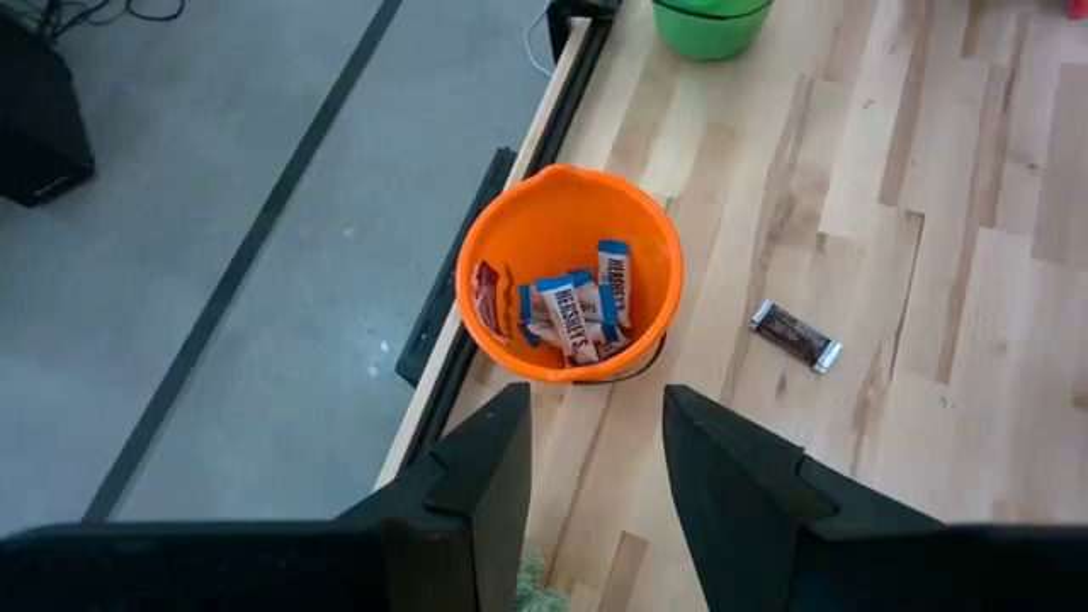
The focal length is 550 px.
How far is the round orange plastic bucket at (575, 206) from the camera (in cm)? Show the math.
Physical size ≈ 16.8 cm
Edges: (473, 227), (667, 325)
Size in the image = √((667 - 473)² + (325 - 227)²) = 217 px
Distance = focal length · physical size / size in the image = 550 · 16.8 / 217 = 42.6 cm
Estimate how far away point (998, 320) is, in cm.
47.4
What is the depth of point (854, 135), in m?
0.55
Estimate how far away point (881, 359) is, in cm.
48.0
